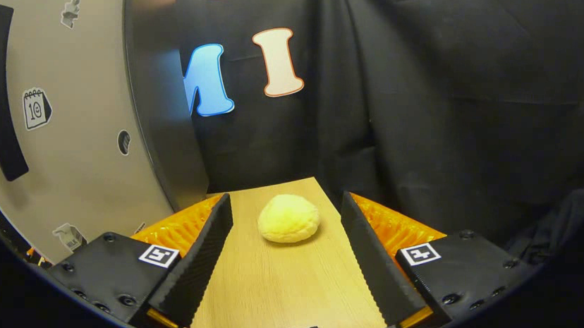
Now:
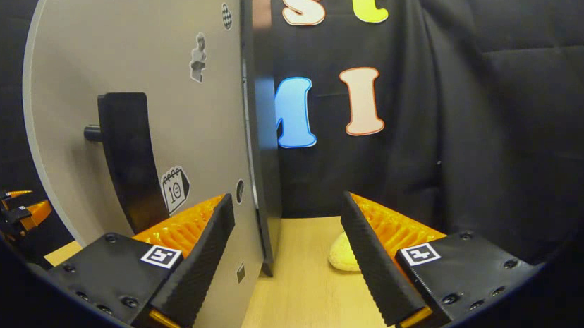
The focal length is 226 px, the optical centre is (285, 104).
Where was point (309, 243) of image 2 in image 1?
[241, 215]
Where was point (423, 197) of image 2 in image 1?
[361, 158]
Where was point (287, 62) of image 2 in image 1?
[198, 31]
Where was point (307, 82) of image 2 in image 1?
[219, 48]
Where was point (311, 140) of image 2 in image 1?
[229, 106]
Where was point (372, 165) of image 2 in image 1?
[297, 127]
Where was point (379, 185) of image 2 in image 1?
[313, 149]
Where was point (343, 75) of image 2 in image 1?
[256, 38]
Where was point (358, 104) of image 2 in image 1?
[274, 65]
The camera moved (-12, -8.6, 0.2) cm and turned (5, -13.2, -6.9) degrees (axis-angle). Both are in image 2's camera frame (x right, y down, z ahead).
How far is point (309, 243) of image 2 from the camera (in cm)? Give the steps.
In image 1: (241, 215)
Lens distortion: too large to triangulate
Depth ≈ 60.2 cm
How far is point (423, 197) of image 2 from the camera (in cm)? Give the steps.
In image 1: (361, 158)
Lens distortion: too large to triangulate
Depth ≈ 74.1 cm
